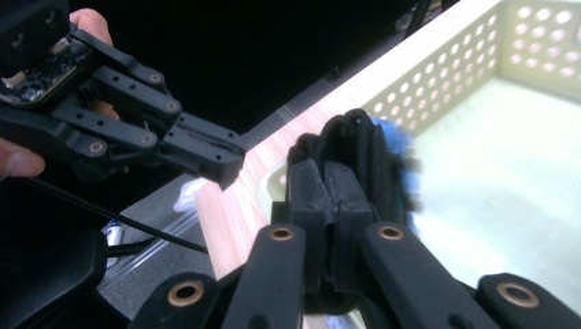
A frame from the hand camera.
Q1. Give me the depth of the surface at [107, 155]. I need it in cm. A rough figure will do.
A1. 14cm.

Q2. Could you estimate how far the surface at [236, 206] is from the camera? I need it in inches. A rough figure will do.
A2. Roughly 14in from the viewpoint.

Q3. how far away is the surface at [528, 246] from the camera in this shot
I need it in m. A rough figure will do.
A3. 0.21m or so.

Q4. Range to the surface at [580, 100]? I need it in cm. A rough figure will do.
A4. Approximately 26cm.

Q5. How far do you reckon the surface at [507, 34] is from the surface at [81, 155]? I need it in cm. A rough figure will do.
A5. Looks like 36cm.

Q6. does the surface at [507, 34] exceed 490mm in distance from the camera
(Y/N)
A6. N

